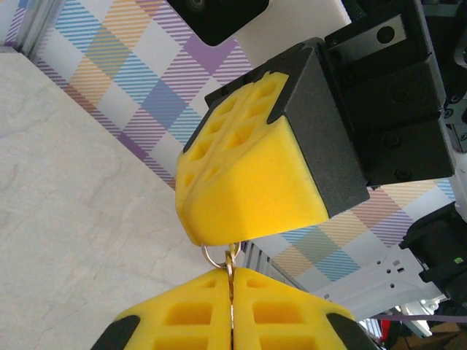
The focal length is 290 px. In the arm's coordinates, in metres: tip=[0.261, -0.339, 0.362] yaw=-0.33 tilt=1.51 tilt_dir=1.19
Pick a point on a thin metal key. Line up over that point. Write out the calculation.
Thin metal key: at (232, 261)
Spot straight below the gripper: (231, 284)
Error right in the image ≈ -0.007 m
Error up in the image ≈ 0.000 m
Image right, in the arm's axes = (cos(yaw), sin(yaw)) = (cos(-0.33), sin(-0.33)) = (0.946, -0.324)
Image up, in the arm's axes = (-sin(yaw), cos(yaw)) = (0.324, 0.946)
Move = error right · image right + error up · image up = -0.007 · (0.946, -0.324) + 0.000 · (0.324, 0.946) = (-0.007, 0.002) m
New position = tip + move = (0.261, -0.339) + (-0.007, 0.002) = (0.254, -0.337) m
Length of the move = √((-0.007)² + 0.002²) = 0.007 m
Lined up to begin with (within 0.02 m)? 0.007 < 0.02, so yes
